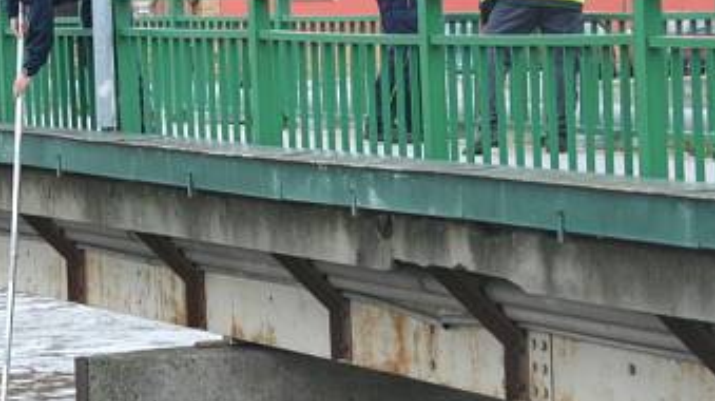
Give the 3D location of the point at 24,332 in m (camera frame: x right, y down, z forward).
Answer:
(-3.50, 1.38, 31.20)

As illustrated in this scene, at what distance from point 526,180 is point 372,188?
1.33m

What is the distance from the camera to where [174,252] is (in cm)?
1568

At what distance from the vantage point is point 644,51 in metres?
11.1

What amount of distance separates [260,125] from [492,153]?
181cm

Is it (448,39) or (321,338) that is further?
(321,338)

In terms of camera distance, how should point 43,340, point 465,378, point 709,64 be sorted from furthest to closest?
point 43,340
point 465,378
point 709,64

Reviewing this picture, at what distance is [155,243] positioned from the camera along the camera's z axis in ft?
51.3

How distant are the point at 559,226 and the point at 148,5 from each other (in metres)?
5.47

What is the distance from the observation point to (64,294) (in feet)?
57.3

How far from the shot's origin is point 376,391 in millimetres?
16048

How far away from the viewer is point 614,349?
40.3 ft

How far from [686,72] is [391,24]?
124 inches

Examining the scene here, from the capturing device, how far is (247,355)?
1566cm

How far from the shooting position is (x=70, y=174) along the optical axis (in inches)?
624

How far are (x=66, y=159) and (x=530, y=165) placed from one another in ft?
12.1

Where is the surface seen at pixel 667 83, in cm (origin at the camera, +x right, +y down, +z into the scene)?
(116, -44, 1116)

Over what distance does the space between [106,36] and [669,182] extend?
5371mm

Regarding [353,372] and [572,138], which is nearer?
[572,138]

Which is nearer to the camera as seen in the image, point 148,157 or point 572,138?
point 572,138

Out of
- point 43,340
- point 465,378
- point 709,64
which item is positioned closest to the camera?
point 709,64

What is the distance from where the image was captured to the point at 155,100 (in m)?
15.3

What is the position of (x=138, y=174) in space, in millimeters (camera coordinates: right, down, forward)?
(-1088, -131, 14754)
